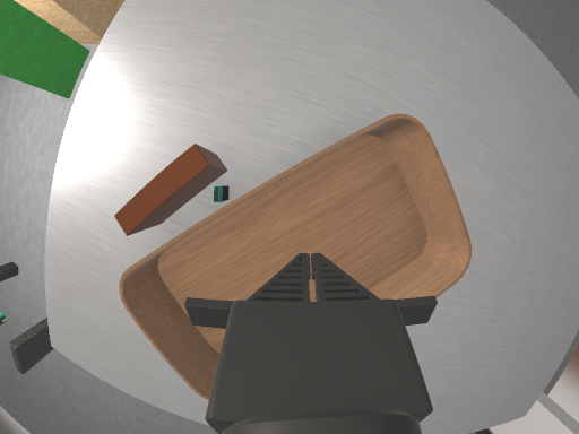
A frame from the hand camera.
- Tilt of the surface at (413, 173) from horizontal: 90°
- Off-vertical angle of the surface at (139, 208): 90°
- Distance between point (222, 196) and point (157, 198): 2.7in
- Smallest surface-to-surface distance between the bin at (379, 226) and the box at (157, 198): 1.0in
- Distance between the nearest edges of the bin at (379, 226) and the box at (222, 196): 0.3in
